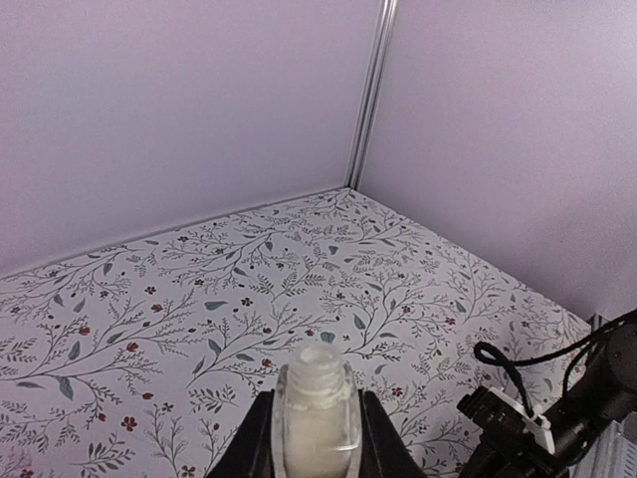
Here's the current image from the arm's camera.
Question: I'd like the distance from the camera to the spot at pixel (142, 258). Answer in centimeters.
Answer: around 50.1 cm

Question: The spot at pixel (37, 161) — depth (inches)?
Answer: around 15.0 in

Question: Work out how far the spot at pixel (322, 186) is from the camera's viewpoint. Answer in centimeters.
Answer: around 89.6 cm

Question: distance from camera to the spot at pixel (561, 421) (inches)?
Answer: around 8.0 in

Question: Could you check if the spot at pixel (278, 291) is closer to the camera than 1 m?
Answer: yes

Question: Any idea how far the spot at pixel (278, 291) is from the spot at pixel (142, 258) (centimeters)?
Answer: around 22.9 cm

